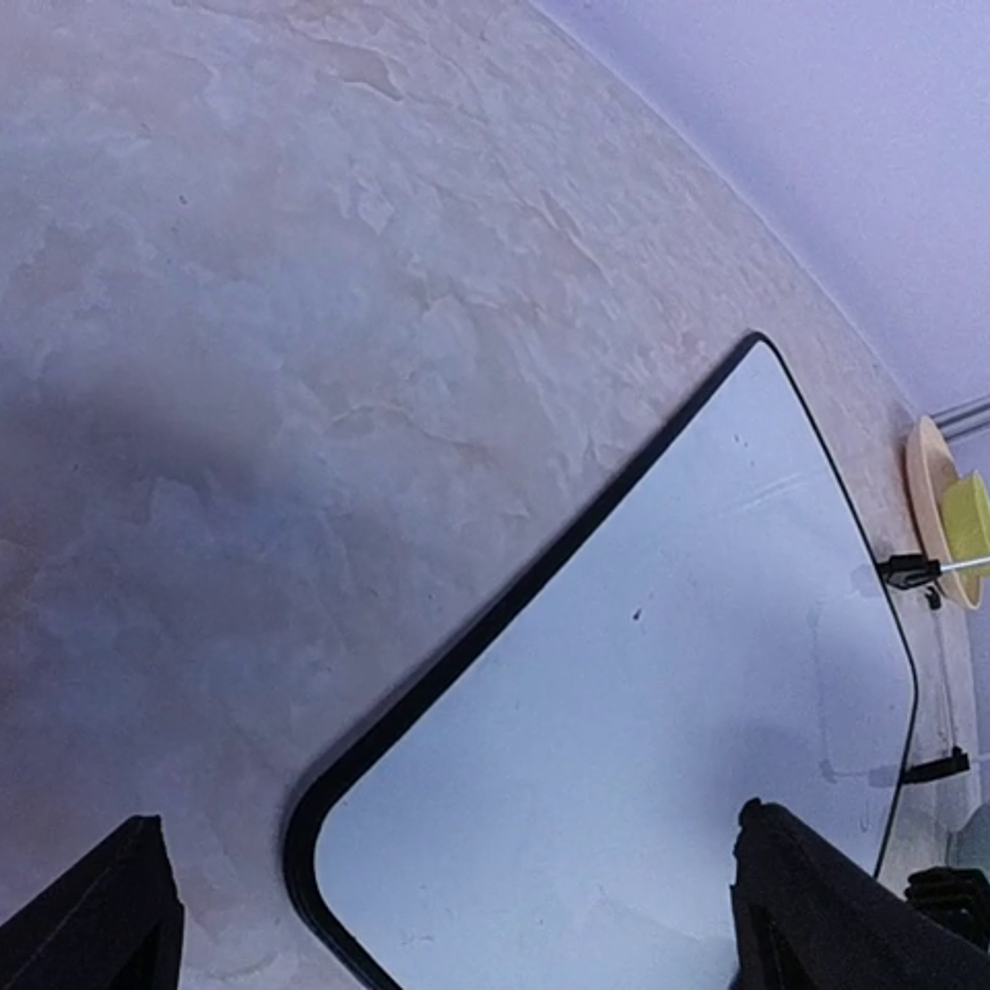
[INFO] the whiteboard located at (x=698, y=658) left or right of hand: Right
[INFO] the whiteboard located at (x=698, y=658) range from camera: 27.5 centimeters
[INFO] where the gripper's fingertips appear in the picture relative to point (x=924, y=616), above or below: Below
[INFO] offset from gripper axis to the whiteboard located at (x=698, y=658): Right 10.1 centimeters and down 9.2 centimeters
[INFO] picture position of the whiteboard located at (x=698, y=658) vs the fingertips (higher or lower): Higher
